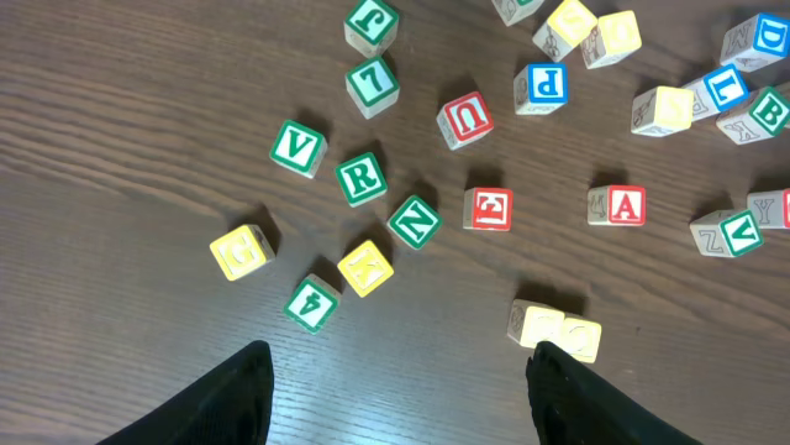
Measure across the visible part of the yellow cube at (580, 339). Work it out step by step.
Physical span ≈ 2.8 cm
Opposite edges: (562, 335), (598, 344)
Apparent span = sqrt((598 - 562)^2 + (344 - 335)^2) = 37 px
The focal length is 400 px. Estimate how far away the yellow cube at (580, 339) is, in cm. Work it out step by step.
Distance from the camera = focal length * physical span / apparent span = 400 * 2.8 / 37 = 30.3 cm
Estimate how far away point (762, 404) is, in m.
0.339
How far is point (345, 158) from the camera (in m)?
0.317
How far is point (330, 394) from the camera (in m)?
0.312
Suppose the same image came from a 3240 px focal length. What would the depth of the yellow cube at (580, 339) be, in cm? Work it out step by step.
Distance from the camera = focal length * physical span / apparent span = 3240 * 2.8 / 37 = 245.2 cm
